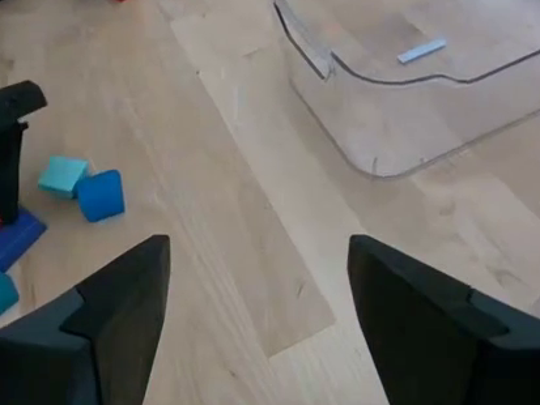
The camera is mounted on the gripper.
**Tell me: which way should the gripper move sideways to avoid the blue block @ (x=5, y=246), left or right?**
right

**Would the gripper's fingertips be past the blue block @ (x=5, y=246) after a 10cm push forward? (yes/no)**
no

